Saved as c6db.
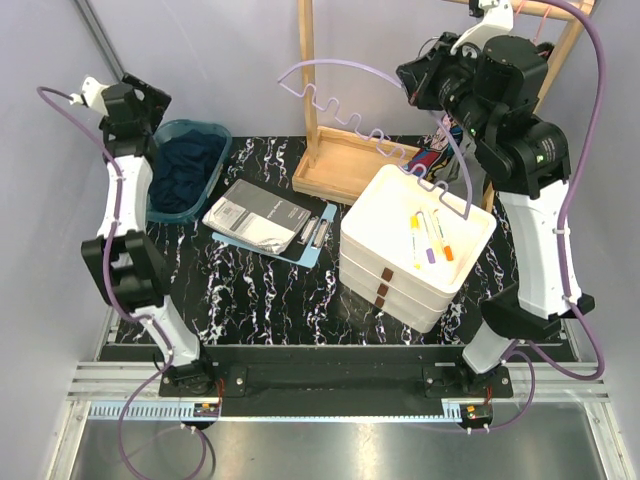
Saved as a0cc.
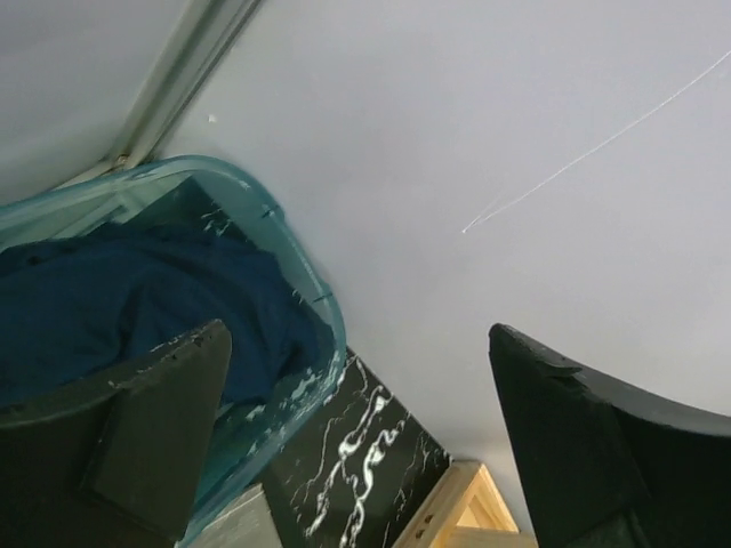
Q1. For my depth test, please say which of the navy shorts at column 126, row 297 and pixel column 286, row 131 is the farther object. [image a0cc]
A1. Pixel column 286, row 131

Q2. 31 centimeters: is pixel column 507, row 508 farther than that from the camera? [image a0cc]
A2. Yes

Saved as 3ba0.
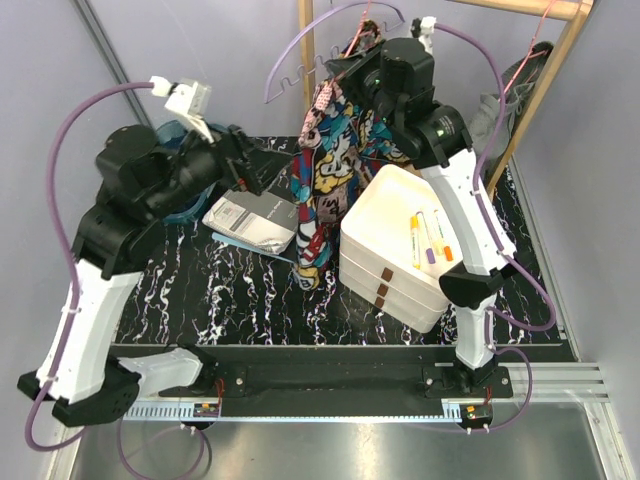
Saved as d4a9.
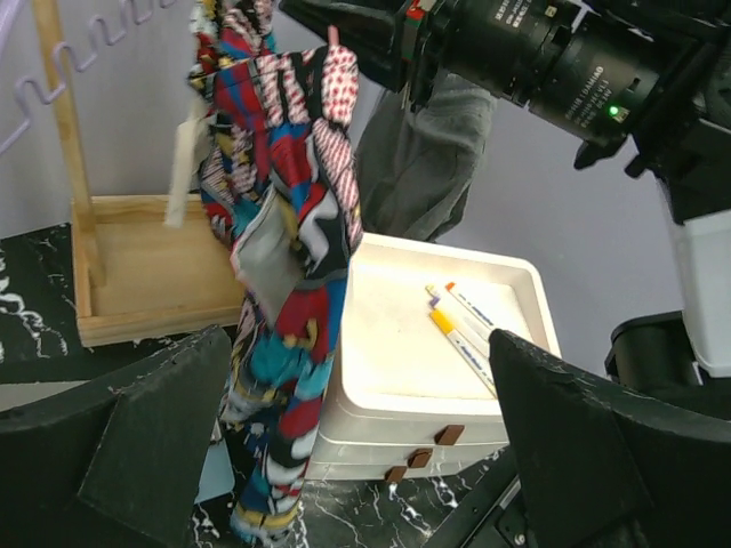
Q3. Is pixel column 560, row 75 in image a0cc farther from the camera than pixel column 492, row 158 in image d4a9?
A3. No

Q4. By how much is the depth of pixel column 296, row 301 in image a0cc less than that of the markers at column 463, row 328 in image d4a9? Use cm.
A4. 7.4 centimeters

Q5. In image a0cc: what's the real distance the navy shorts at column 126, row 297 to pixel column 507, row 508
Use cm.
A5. 59.3 centimeters

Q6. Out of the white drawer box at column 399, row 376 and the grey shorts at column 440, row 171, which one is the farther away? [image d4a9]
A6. The grey shorts

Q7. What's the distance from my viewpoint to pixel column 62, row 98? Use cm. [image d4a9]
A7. 42.4 centimeters

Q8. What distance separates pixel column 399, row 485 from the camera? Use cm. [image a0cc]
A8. 54.4 centimeters

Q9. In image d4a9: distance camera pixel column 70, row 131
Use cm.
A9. 45.4 centimeters

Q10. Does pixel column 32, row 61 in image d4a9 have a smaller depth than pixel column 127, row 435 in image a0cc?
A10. No

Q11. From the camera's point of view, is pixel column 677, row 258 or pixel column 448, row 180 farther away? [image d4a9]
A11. Pixel column 448, row 180

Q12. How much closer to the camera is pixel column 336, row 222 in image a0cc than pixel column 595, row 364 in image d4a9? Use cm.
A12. 44.7 centimeters

